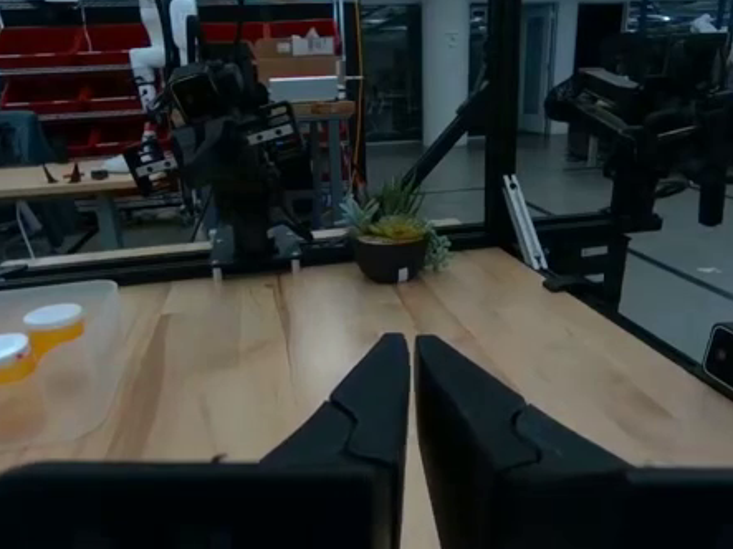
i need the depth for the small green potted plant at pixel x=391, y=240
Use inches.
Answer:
roughly 25.9 in
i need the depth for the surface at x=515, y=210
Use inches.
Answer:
roughly 29.8 in
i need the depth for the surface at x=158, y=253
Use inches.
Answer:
roughly 31.5 in
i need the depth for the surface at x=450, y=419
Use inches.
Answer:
roughly 3.1 in
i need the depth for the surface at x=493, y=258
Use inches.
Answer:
roughly 29.4 in
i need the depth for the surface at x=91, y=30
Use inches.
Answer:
roughly 148.0 in
